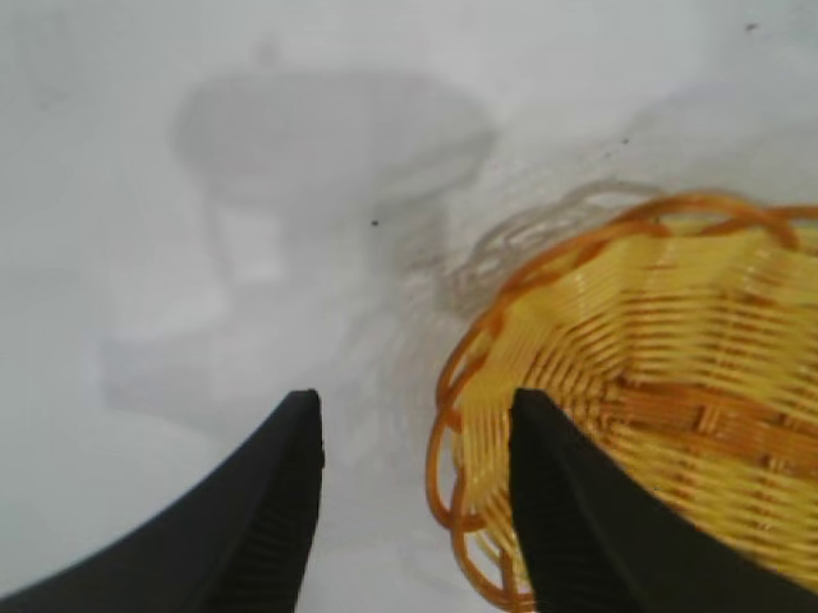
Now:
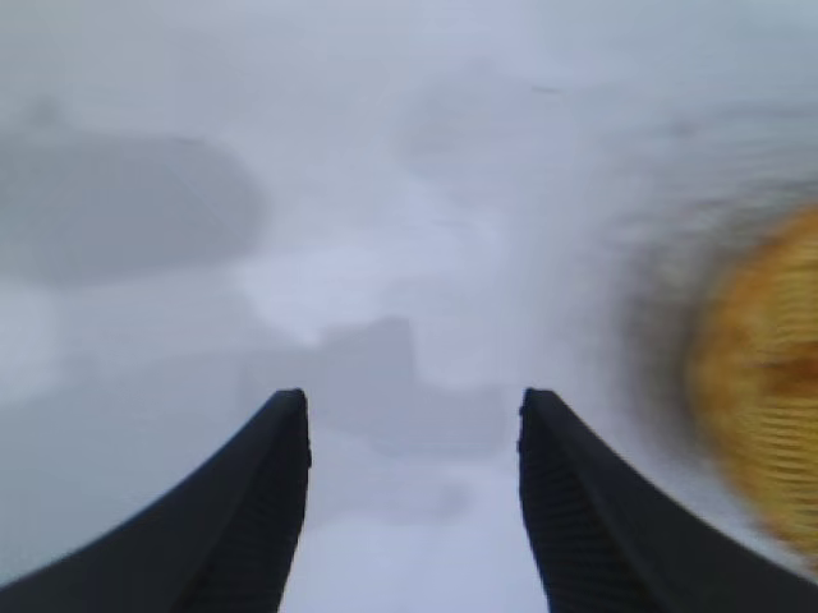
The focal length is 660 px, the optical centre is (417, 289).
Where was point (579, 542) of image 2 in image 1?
on the gripper
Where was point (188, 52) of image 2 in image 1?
[285, 157]
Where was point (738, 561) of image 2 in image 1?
on the gripper
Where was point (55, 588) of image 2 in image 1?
on the gripper
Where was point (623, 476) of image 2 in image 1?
on the gripper
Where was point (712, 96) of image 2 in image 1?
out of view
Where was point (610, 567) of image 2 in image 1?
on the gripper
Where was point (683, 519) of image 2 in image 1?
on the gripper
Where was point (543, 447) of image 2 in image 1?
on the gripper
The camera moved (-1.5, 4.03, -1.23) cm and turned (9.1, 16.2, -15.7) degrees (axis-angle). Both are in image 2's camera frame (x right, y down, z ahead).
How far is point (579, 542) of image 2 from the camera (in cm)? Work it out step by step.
Same point in image 1: it moves with the camera, so can't triangulate
Estimated depth: about 8.9 cm
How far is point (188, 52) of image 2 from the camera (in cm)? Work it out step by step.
Same point in image 1: (285, 157)
Lens distortion: small
Without the rotation = (285, 157) rotated by (-9.1, -16.2, 15.7) degrees = (113, 196)
Shift in y = 196 - 52 = 144 px
Pixels from centre = 196 - 289 = -93 px
Depth = (focal length * move down - pixels from centre * move ahead) / shift = (660 * 4.03 - (-93) * (-1.23)) / 144 = (2659.8 - 114.39) / 144 = 2545.41 / 144 = 17.7 cm
